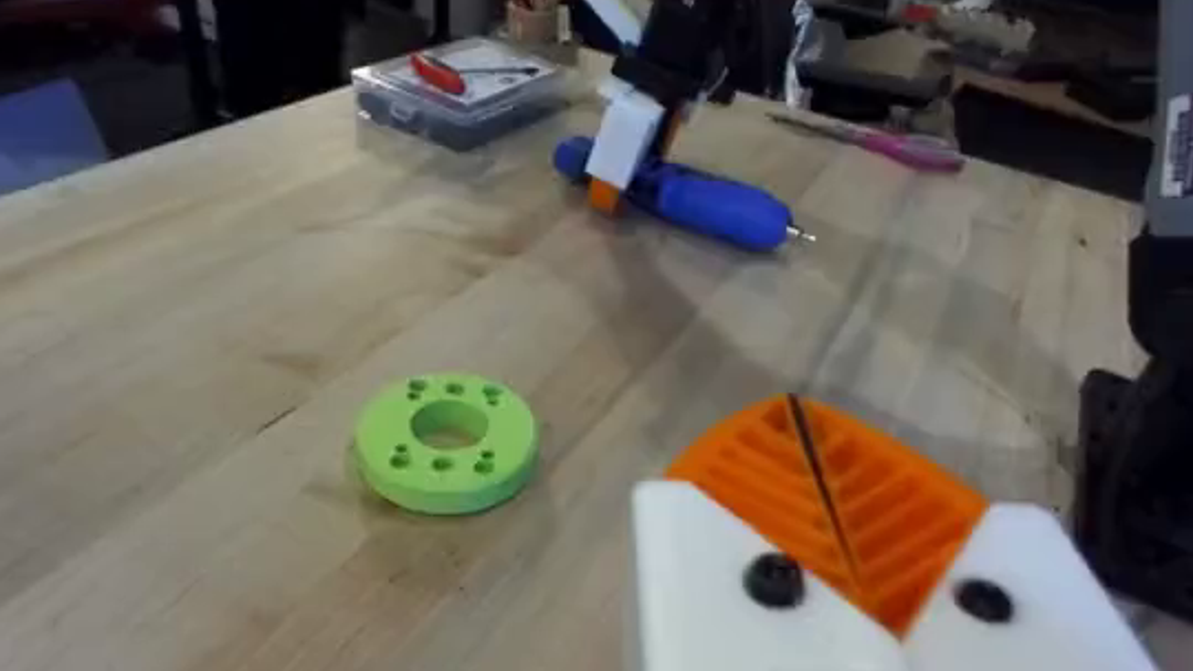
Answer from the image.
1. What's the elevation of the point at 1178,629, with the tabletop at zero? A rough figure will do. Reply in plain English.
Relative to the tabletop, the height of the point at 1178,629 is 0mm.
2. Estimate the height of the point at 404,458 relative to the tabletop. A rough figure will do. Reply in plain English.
The point at 404,458 is 19mm above the tabletop.
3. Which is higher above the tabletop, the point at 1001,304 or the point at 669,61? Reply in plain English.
The one that's higher is the point at 669,61.
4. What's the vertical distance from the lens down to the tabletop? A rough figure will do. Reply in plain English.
The lens's height over the tabletop is 284mm.
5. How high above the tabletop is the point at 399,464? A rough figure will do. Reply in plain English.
Measured up from the tabletop, the point at 399,464 is at 16mm.
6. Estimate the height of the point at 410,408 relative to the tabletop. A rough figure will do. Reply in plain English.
The point at 410,408 is 20mm above the tabletop.
